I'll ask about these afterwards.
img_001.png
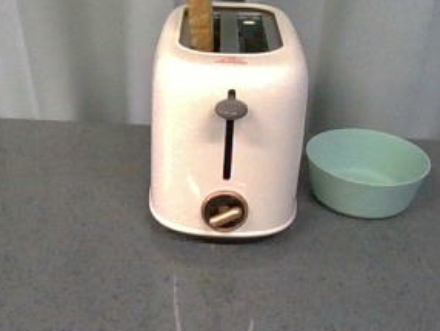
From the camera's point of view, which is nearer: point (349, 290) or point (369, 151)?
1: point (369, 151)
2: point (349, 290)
2
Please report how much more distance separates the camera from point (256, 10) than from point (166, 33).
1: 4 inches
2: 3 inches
1
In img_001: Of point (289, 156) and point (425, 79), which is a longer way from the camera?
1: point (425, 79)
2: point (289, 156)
1
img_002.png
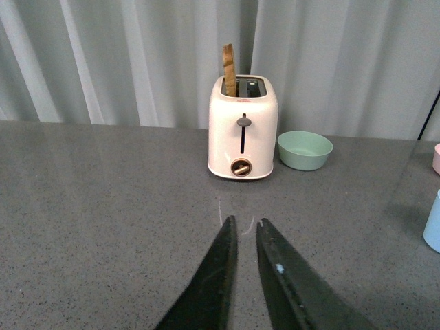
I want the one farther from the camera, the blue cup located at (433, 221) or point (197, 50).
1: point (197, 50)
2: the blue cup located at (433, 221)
1
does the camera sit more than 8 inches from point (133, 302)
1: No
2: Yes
2
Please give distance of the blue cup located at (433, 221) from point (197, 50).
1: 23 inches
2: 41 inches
1
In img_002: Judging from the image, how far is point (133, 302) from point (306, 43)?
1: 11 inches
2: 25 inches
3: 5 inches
2
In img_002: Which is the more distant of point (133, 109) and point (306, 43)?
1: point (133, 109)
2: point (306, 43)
1
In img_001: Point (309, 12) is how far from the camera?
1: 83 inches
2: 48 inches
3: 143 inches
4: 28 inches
4
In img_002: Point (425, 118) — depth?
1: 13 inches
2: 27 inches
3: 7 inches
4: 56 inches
2
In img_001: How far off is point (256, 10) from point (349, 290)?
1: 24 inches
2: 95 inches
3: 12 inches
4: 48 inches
3
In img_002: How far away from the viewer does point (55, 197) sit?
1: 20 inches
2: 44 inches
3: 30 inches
1
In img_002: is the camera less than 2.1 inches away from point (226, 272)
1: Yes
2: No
2
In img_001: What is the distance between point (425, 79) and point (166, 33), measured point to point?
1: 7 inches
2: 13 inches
2
